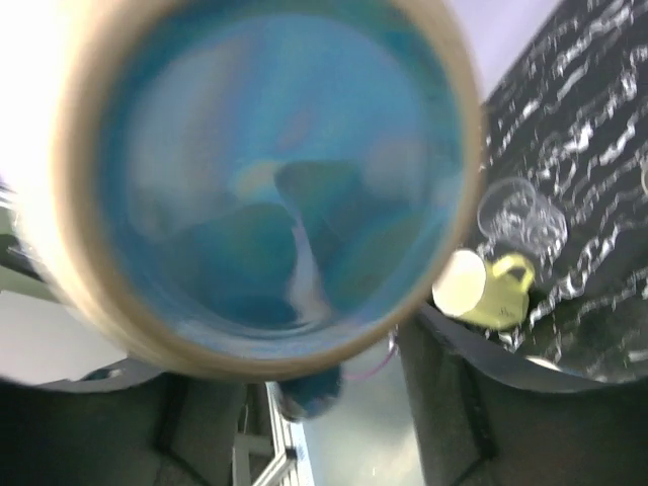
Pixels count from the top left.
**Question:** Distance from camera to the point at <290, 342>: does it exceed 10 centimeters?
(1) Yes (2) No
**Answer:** 2

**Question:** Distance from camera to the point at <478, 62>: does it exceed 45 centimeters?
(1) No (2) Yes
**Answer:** 2

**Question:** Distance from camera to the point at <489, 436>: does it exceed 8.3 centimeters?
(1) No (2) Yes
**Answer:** 1

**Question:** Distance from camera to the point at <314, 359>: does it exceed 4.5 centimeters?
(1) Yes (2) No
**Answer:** 1

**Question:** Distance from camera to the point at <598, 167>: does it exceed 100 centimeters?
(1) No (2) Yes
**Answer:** 1

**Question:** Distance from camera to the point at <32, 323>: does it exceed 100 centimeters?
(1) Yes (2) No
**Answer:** 1

